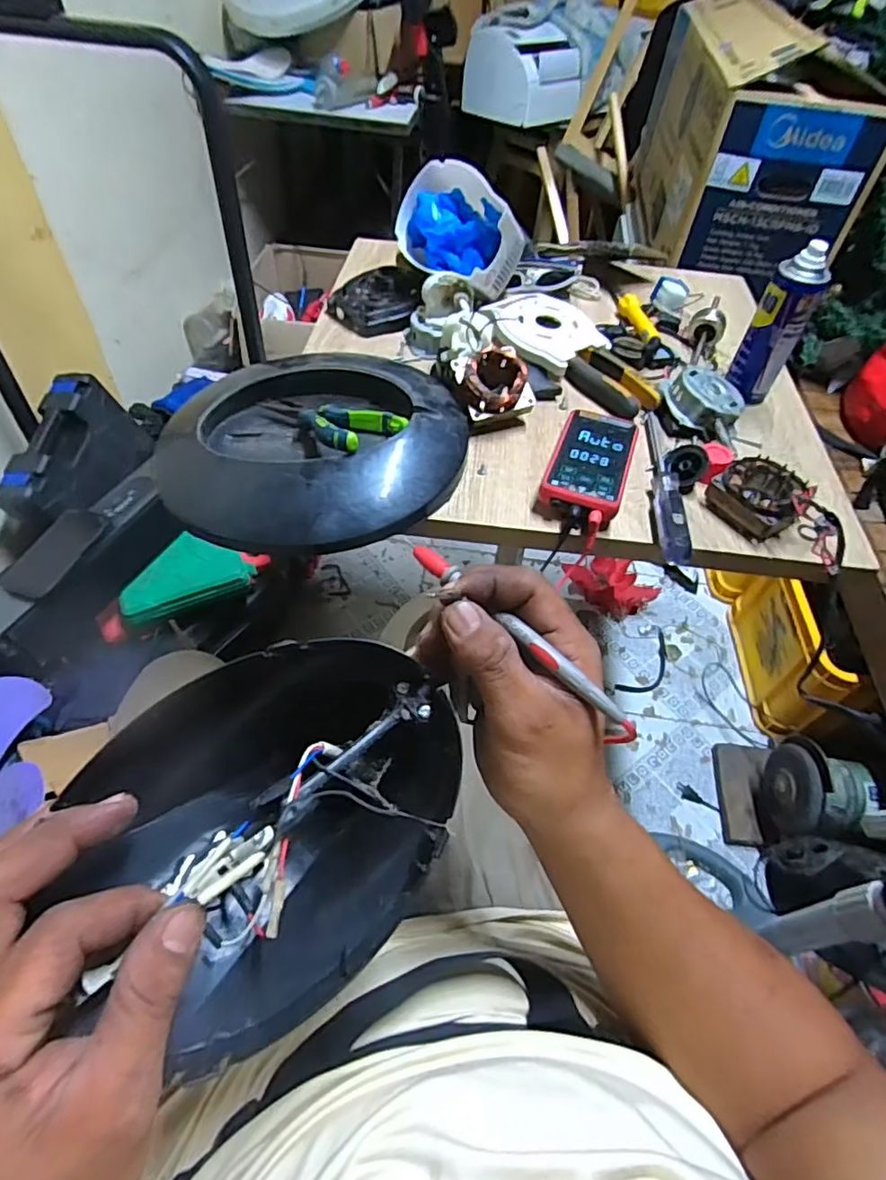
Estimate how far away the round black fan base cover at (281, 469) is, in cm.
59.0
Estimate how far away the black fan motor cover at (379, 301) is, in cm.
75.8
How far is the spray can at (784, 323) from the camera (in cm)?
63.7
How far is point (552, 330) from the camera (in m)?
0.720
